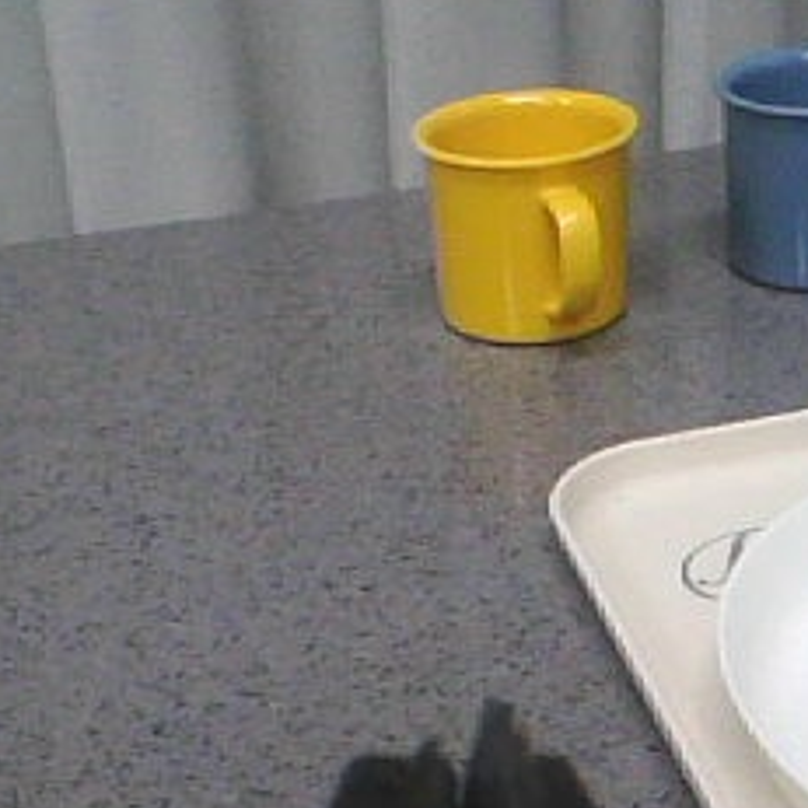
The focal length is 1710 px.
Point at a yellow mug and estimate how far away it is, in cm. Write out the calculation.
Pixel: (522, 162)
Edges: (431, 215), (627, 215)
Size in pixels = 627 − 431 = 196 px
True size ≈ 6.8 cm
Depth = focal length × true size ÷ size in pixels = 1710 × 6.8 ÷ 196 = 59.3 cm
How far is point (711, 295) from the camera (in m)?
0.623
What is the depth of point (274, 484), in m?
0.521
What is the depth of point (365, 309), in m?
0.637
